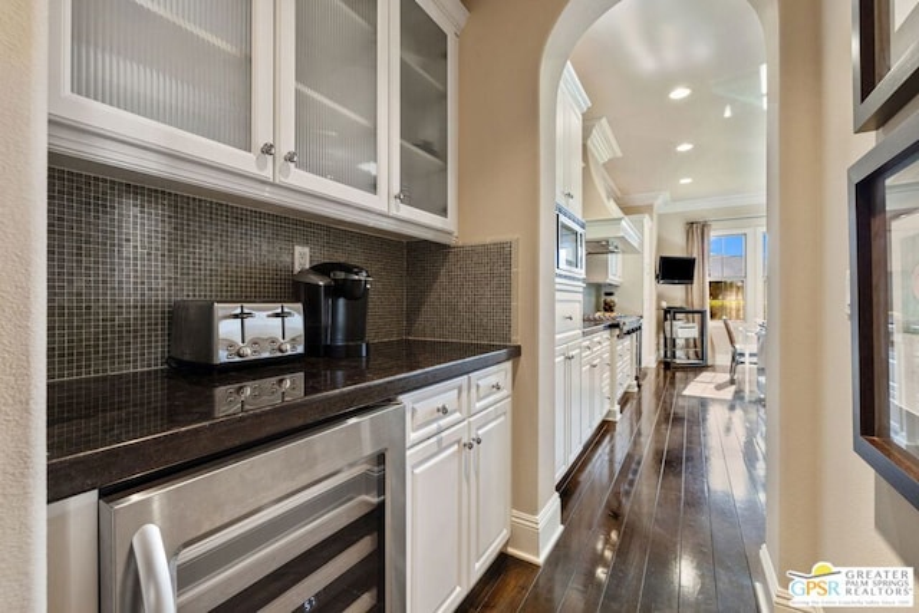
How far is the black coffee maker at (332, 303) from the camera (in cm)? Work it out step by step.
Edge pixels: (332, 261), (332, 356)
Actual size ≈ 33.1 cm
Apparent size = 356 − 261 = 95 px
Focal length ≈ 410 px
Depth = focal length × actual size ÷ apparent size = 410 × 33.1 ÷ 95 = 142.9 cm
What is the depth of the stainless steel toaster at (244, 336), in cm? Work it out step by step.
Edge pixels: (169, 332), (304, 332)
Actual size ≈ 36.5 cm
Apparent size = 304 − 169 = 135 px
Depth = focal length × actual size ÷ apparent size = 410 × 36.5 ÷ 135 = 110.9 cm
